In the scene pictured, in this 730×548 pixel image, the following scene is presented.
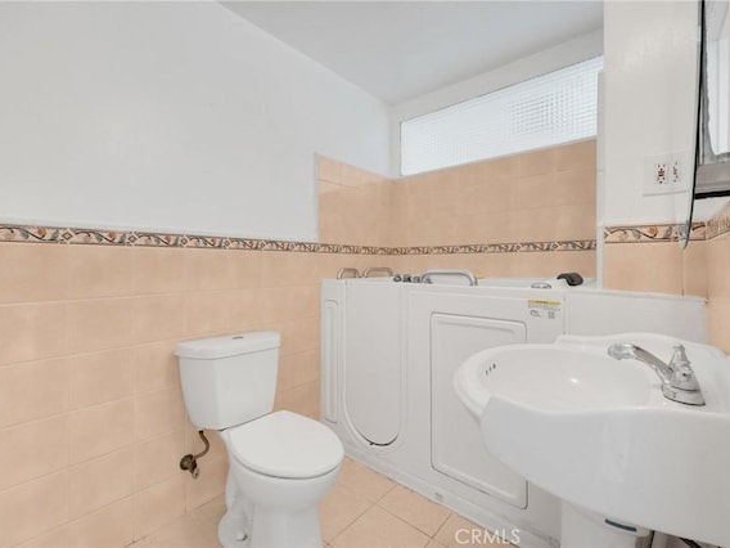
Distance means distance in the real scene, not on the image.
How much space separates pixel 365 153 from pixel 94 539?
233 centimetres

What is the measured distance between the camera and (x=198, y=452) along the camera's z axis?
58.6 inches

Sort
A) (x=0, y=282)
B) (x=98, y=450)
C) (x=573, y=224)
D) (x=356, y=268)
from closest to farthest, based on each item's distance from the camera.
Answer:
(x=0, y=282) → (x=98, y=450) → (x=573, y=224) → (x=356, y=268)

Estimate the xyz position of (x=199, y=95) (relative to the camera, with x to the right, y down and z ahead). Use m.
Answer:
(-0.72, -0.77, 1.52)

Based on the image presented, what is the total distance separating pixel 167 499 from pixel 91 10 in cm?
183

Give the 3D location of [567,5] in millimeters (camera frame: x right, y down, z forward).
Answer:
(943, -1252, 1685)

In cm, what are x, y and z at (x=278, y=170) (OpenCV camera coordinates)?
(-46, -54, 185)

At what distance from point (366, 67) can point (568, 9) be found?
1.05 m

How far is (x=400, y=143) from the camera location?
8.64 feet

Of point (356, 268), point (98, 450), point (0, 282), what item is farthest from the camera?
point (356, 268)

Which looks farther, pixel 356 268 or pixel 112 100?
pixel 356 268

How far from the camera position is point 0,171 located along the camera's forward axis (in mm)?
1040

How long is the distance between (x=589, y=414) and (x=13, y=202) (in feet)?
5.17

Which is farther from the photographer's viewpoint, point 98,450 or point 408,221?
point 408,221

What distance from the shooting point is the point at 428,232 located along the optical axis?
8.08ft

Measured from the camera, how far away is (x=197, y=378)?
4.39 feet

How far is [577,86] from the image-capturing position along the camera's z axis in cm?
197

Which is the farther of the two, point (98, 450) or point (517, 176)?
point (517, 176)

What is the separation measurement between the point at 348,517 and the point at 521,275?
152 centimetres

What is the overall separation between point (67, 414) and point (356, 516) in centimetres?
113

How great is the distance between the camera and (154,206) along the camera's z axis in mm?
1380

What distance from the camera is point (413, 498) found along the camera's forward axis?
157 cm

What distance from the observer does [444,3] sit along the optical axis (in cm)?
166
